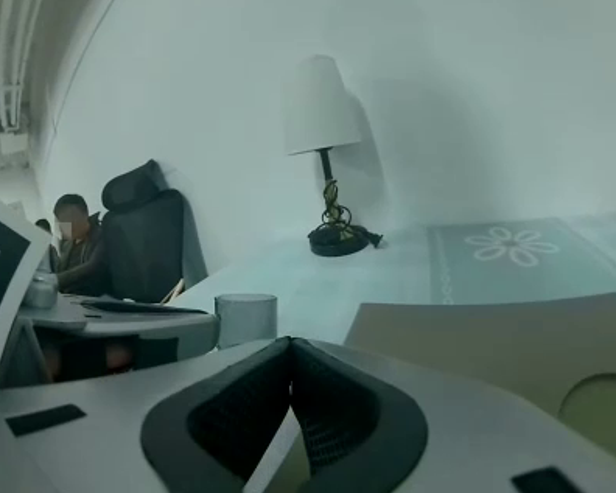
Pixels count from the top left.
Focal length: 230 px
how far between the surface at 470,318 and the surface at 238,129
Roughly is fine.
661 mm
how far between the surface at 391,206 and the surface at 193,129
Roughly is fine.
652 mm
how far between the surface at 322,244 and the surface at 389,226
Roughly is fine.
171 mm
Camera-wise, the surface at 389,226 or the surface at 470,318, which is closer?
the surface at 470,318
Checking: how far is the surface at 391,206 from my camera right now? Roughly is fine.
505 mm
Is the surface at 322,244 less than 900 mm from the camera?
yes
Who is nearer to the camera, the surface at 238,129 or the surface at 413,19?
the surface at 413,19
the depth at the surface at 193,129? Roughly is fine.
665 mm
